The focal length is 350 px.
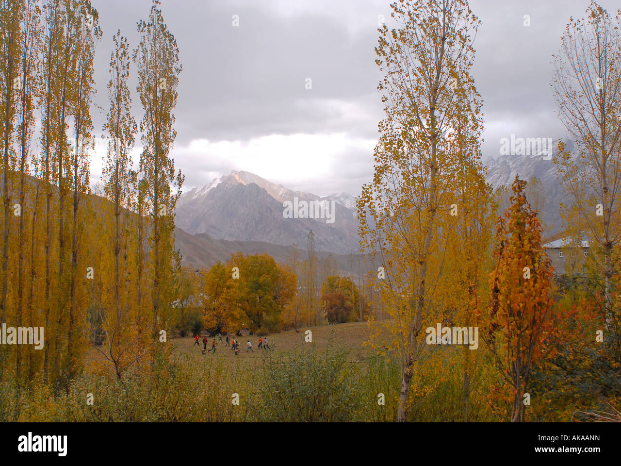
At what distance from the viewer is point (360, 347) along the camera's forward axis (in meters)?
31.6

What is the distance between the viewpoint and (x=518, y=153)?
25.9m

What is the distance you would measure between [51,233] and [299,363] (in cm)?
1302

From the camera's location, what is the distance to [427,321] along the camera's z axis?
27.4ft

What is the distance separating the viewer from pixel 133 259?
70.2 ft

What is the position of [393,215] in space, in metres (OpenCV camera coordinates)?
(1.92, -0.41, 8.21)

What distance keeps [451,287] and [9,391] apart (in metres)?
11.9

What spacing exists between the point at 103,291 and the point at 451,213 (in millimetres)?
17839

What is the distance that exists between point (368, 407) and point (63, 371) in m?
11.6

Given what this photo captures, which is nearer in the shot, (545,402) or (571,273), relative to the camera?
(545,402)

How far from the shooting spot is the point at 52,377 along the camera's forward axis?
43.5 ft

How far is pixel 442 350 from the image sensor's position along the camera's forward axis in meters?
10.1

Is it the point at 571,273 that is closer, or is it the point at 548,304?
the point at 548,304

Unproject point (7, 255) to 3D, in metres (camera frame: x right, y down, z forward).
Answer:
(-11.07, 0.81, 12.88)

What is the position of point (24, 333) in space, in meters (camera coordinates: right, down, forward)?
(-10.65, 3.72, 13.13)

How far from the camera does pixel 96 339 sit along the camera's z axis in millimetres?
36598

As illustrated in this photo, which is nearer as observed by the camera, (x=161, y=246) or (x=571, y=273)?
(x=571, y=273)

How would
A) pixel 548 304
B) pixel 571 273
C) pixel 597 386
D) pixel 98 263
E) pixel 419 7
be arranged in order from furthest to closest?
pixel 98 263 → pixel 571 273 → pixel 419 7 → pixel 597 386 → pixel 548 304

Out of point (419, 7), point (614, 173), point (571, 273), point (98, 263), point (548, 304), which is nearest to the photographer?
point (548, 304)

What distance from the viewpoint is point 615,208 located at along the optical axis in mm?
14253

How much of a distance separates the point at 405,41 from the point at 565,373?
25.6ft

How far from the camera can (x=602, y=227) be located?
45.4 ft
